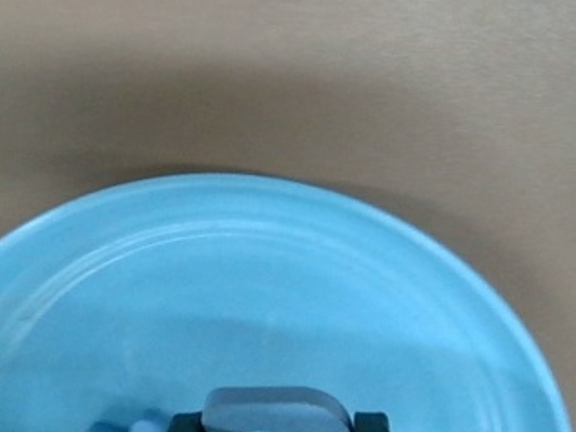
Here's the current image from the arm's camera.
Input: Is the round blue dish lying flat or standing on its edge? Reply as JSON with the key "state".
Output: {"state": "lying flat"}
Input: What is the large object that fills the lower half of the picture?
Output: A light blue plate
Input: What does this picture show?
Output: A close view from above of a light blue round plate on a brown surface, with part of a gripper at the bottom edge.
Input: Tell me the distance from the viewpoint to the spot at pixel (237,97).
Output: 19.8 cm.
